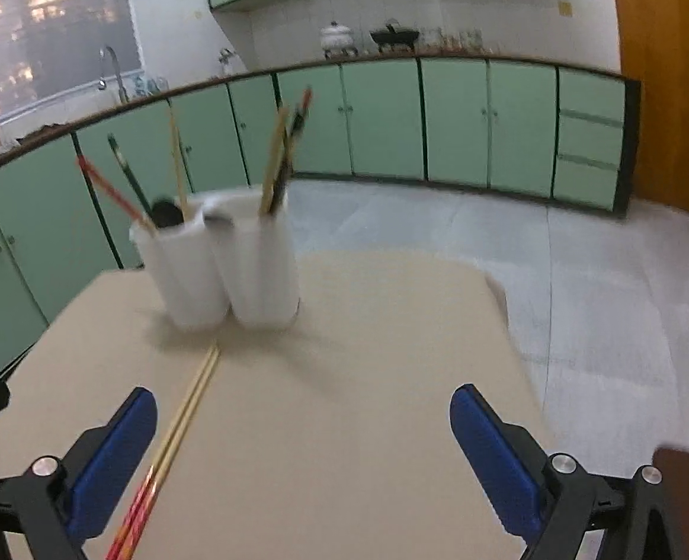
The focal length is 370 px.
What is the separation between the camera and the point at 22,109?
43.86 inches

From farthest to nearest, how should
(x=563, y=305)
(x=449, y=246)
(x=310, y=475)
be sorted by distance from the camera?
(x=449, y=246) → (x=563, y=305) → (x=310, y=475)

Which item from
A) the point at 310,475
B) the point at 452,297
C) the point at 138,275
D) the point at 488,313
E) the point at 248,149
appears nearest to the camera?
the point at 310,475

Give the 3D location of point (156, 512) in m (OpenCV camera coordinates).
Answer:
(-0.128, 0.165, 0.192)

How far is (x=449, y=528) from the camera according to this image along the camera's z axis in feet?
0.59

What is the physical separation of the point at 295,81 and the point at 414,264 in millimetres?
2021

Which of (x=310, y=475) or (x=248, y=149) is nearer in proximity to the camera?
(x=310, y=475)

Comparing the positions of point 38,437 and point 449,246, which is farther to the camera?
point 449,246

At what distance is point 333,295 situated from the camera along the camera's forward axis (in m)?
0.40

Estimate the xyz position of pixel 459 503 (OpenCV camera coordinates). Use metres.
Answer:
(0.078, 0.142, 0.194)

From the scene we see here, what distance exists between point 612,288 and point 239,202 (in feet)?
4.60

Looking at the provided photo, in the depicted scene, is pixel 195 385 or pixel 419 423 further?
pixel 195 385

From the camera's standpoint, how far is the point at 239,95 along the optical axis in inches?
71.74

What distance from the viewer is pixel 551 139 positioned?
1.54m

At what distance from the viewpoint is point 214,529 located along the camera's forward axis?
0.610 ft

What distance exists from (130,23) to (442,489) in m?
2.51

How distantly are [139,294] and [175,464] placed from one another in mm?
281

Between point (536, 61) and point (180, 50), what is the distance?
2.15 meters

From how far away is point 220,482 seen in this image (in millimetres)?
218

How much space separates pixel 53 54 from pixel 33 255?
3.839ft

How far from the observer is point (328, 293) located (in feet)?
1.31

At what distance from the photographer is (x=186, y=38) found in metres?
1.91

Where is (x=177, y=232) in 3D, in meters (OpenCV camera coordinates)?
(-0.142, -0.042, 0.287)
